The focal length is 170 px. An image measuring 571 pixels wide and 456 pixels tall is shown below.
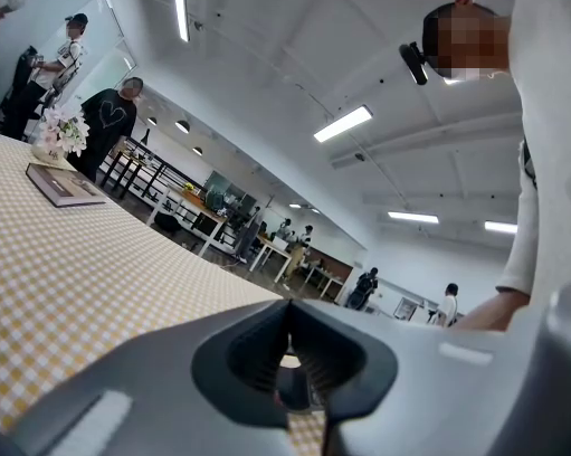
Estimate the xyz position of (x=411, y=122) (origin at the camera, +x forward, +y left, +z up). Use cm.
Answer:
(203.0, -204.3, 165.6)

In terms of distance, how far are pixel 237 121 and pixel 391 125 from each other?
2.984 meters

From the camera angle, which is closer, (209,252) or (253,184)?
(209,252)

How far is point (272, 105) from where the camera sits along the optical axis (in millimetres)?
3193

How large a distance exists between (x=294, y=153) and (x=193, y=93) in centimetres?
258.2

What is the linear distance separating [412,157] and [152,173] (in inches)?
196.35

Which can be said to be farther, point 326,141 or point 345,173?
point 345,173

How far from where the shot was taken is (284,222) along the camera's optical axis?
4432 mm

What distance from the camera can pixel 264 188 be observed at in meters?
4.746

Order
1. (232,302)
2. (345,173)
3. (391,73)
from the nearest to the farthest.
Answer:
1. (232,302)
2. (391,73)
3. (345,173)

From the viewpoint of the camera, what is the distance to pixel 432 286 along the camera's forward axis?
3.193 m

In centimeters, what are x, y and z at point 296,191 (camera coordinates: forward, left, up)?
(383.1, -26.1, 84.3)

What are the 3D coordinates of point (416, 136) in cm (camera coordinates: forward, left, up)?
(210.7, -213.9, 144.2)

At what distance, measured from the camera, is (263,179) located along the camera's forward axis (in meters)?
4.654

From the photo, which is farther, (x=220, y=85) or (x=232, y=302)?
(x=220, y=85)

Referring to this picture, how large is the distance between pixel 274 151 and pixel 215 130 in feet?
4.388

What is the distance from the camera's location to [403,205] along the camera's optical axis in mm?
3724

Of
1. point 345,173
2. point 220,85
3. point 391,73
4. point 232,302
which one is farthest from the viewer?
point 345,173

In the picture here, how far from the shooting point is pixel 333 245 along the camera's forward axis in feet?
16.499

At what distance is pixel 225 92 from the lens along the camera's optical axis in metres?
2.799

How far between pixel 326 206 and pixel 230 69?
395.6 cm

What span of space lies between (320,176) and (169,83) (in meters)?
4.044

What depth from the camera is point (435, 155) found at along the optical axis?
2.137 meters
